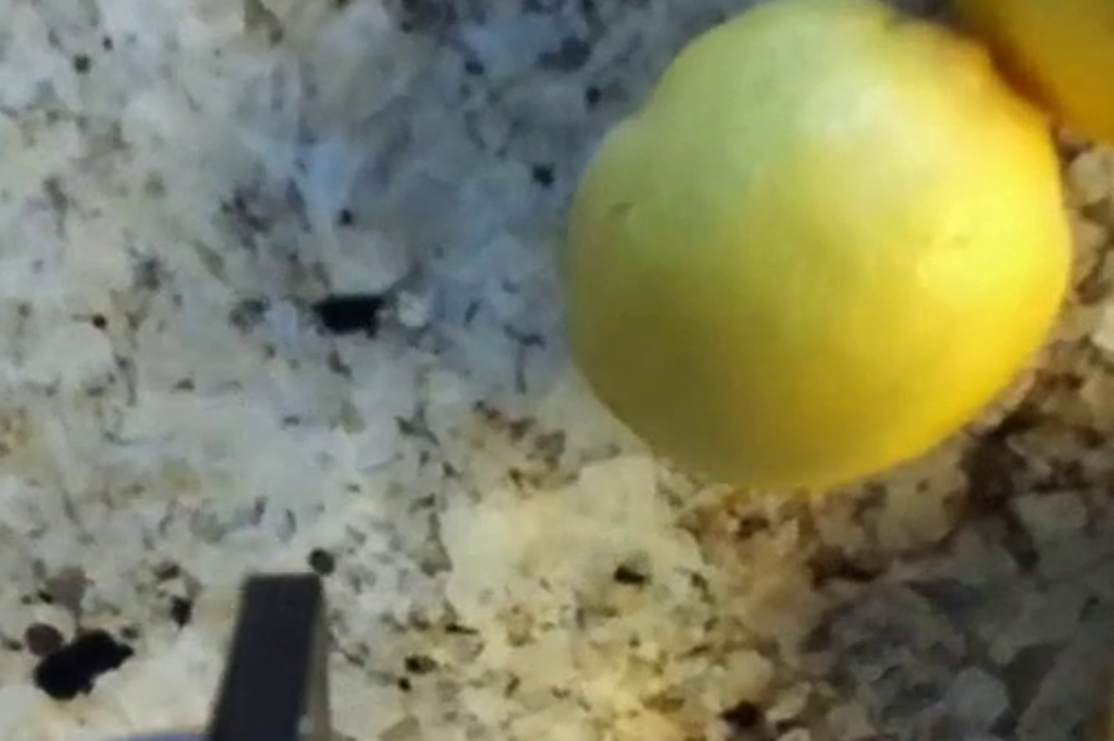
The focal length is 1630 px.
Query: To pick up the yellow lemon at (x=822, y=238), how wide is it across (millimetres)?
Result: 61
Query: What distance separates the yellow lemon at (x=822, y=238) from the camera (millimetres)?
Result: 187
